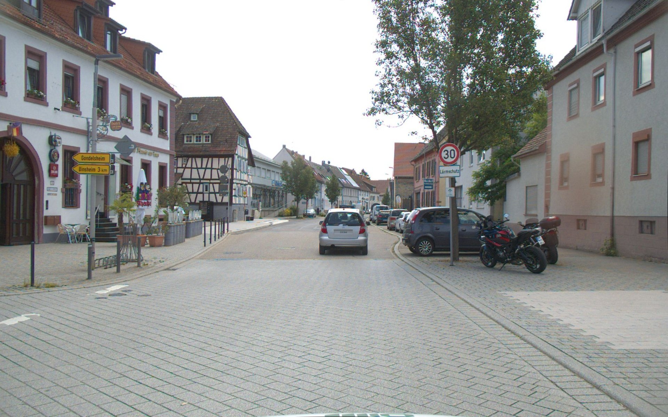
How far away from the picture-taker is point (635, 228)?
17.7 metres

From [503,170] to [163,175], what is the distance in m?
19.9

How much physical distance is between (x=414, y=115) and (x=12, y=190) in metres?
14.8

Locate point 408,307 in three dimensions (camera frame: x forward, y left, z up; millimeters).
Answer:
(9249, -1131, -1599)

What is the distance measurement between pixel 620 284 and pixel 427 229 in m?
8.26

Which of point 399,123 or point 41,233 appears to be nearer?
point 399,123

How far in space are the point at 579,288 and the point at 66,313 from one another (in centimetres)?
903

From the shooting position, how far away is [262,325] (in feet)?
24.6

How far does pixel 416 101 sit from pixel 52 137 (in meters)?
14.6

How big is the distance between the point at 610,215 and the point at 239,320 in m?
15.9

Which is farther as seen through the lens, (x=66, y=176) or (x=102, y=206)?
(x=102, y=206)

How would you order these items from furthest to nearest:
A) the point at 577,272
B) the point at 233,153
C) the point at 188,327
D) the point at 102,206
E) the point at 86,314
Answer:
the point at 233,153 → the point at 102,206 → the point at 577,272 → the point at 86,314 → the point at 188,327

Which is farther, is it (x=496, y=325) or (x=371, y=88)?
(x=371, y=88)

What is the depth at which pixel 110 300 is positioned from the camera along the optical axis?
31.5ft

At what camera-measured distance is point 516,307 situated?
29.5ft

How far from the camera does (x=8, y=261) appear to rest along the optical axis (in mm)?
15323

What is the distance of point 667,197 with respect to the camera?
15.9m

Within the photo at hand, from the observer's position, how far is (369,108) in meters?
17.7

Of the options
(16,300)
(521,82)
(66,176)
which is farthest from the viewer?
(66,176)

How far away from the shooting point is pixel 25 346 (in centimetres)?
618

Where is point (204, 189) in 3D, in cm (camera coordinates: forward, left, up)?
(5694, 1372, 154)

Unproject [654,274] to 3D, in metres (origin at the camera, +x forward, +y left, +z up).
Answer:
(12.88, -7.23, -1.51)

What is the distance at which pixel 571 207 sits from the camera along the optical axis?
74.9ft
